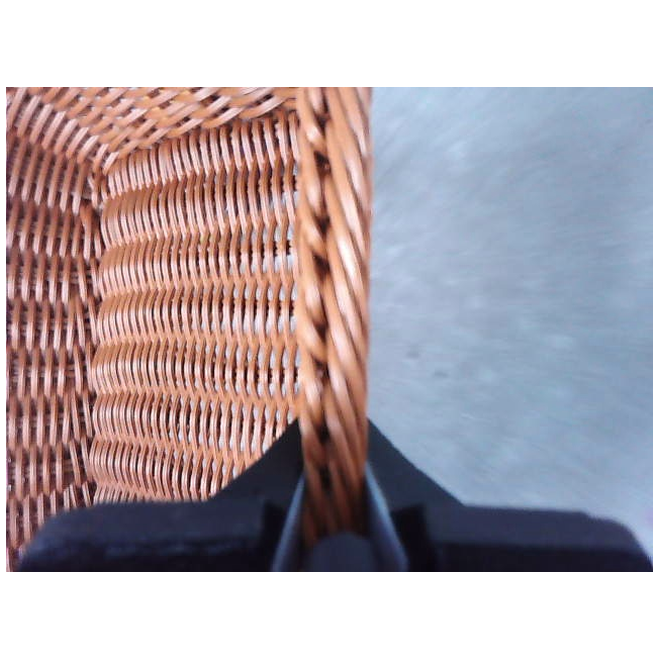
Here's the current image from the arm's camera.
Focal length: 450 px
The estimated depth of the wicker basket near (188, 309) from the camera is 21 centimetres.
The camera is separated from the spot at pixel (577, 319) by 32 centimetres.
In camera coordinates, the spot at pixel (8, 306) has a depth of 21 centimetres.
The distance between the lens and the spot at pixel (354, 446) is 9 centimetres.
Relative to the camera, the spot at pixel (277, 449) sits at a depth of 10 centimetres.
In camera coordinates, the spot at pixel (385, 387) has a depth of 35 centimetres.
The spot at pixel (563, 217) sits 33 centimetres from the camera.
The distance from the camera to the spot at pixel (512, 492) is 31 centimetres.
